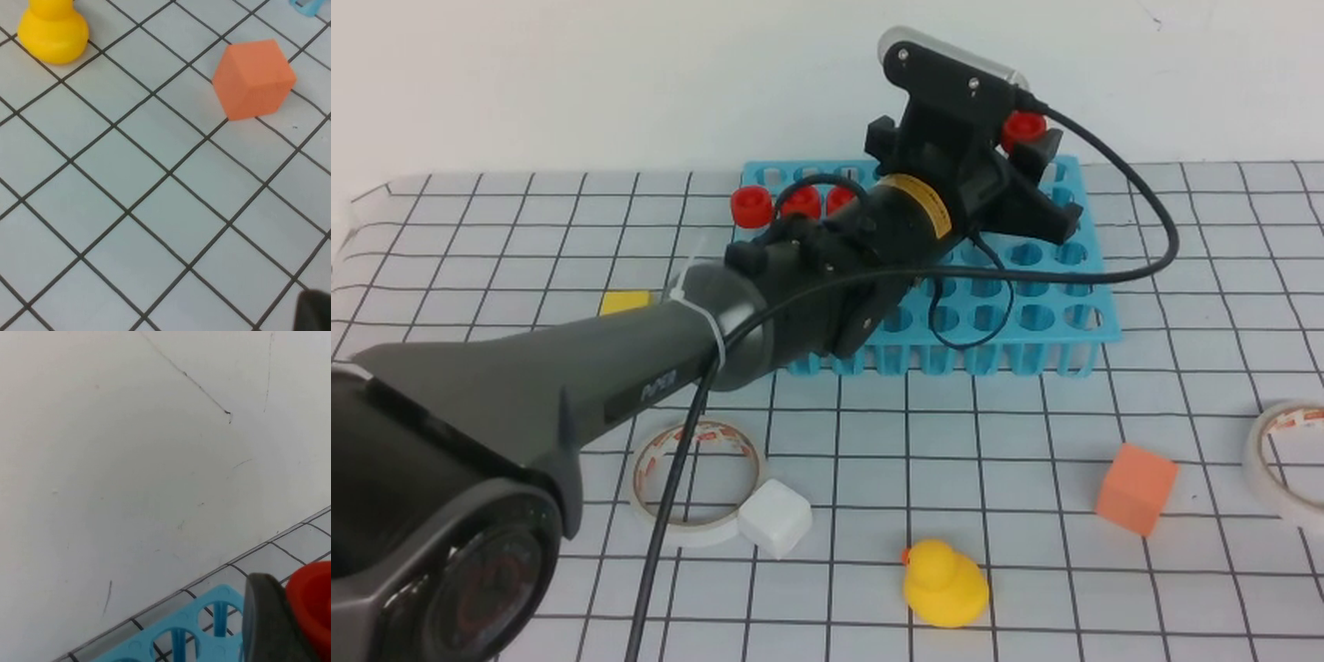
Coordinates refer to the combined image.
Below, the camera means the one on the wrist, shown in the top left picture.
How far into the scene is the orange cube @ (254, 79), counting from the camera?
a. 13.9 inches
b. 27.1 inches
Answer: a
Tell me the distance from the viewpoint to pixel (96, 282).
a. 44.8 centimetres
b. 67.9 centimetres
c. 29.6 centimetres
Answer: c
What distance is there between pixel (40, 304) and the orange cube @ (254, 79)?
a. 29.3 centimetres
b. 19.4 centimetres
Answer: b
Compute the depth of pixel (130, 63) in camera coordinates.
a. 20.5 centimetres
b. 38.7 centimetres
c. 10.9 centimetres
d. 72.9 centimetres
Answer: b
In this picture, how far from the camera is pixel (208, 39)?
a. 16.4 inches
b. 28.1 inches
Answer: a
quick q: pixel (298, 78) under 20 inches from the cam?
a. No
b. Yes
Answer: b
